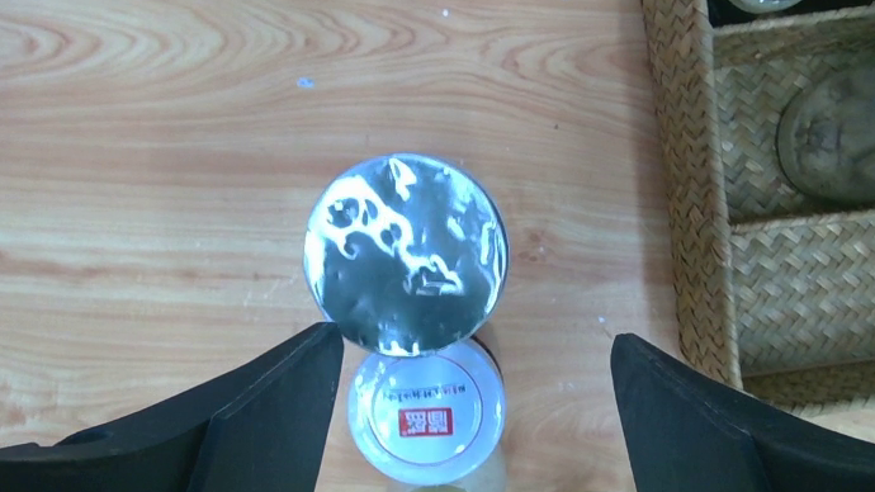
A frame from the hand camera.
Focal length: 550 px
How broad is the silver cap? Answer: 5.5 cm
